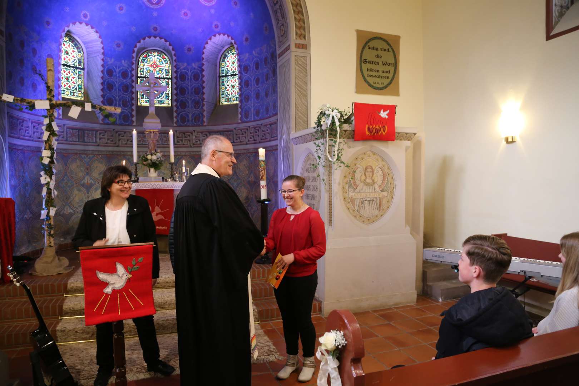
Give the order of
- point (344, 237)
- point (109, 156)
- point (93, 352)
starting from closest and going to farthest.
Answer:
point (93, 352), point (344, 237), point (109, 156)

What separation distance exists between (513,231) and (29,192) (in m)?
7.80

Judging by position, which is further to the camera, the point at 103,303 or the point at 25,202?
the point at 25,202

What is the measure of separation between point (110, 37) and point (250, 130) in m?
3.74

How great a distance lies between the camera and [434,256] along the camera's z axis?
341 cm

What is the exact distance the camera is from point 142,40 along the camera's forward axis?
28.6 feet

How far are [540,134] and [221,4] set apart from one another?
709cm

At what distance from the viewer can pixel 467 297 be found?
1757 mm

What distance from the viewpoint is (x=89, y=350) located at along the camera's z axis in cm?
365

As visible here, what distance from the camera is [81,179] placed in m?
7.77

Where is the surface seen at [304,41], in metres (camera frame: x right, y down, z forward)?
(0.24, -2.39, 5.92)

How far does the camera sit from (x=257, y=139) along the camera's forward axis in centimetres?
838

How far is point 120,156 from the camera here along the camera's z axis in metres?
8.25

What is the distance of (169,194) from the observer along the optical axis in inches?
230

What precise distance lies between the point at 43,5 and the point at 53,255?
5.20 meters

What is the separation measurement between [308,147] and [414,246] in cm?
197

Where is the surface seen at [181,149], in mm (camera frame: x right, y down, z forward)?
(-2519, -1007, 8766)

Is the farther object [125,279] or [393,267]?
[393,267]

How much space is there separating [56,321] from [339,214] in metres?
3.38

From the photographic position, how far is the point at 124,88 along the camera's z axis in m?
8.59

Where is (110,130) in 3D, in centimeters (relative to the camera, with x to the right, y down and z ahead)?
(-390, -136, 820)

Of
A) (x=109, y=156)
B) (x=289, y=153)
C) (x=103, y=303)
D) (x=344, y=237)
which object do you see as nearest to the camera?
(x=103, y=303)

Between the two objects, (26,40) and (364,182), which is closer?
(364,182)
